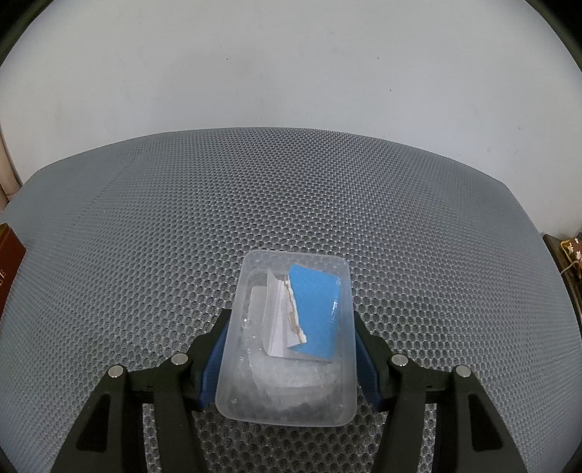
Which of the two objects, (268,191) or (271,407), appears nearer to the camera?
(271,407)

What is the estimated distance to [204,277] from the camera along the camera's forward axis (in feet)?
0.551

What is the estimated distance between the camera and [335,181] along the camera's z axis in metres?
0.260

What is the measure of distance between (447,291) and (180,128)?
1.526ft

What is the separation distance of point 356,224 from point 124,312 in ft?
0.713

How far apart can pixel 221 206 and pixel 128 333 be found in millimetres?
148

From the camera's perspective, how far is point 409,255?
0.188m

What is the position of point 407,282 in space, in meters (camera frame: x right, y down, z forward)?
(0.097, 0.036, 0.170)

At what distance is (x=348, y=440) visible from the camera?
0.091 metres

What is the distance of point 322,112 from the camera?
1.129 feet

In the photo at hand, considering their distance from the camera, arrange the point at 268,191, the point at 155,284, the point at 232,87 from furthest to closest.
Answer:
the point at 232,87
the point at 268,191
the point at 155,284

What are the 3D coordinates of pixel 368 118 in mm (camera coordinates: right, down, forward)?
(132, -204, 343)

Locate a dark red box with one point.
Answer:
(4, 272)

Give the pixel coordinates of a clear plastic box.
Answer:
(289, 388)

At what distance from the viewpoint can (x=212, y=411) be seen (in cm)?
10.1

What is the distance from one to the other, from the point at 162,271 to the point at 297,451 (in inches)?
6.49

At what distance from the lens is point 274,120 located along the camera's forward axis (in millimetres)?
357

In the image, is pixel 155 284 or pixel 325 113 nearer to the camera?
pixel 155 284

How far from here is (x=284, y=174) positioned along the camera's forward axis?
266 millimetres
